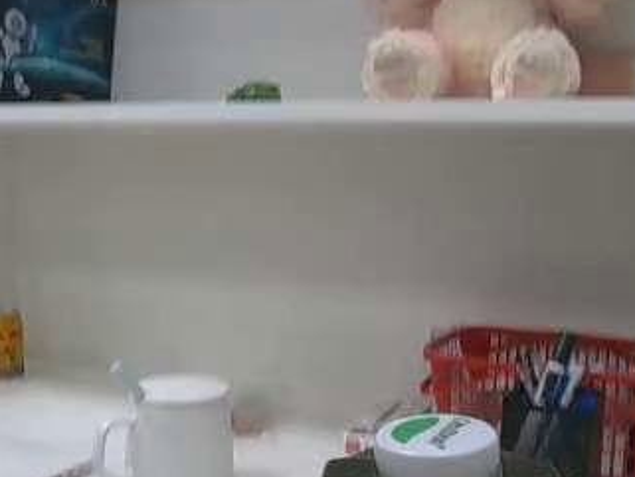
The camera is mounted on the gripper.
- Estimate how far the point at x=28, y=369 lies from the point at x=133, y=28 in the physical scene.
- roughly 494 millimeters
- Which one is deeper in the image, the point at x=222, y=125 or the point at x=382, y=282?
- the point at x=382, y=282
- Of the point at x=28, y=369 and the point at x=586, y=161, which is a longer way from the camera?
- the point at x=28, y=369
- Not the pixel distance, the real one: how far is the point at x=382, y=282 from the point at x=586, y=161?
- roughly 278 millimeters
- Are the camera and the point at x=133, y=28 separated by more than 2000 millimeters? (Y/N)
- N
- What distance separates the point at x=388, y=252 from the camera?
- roughly 930 millimeters
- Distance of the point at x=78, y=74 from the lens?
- roughly 1066 millimeters
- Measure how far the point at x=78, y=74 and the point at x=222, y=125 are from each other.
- roughly 366 millimeters
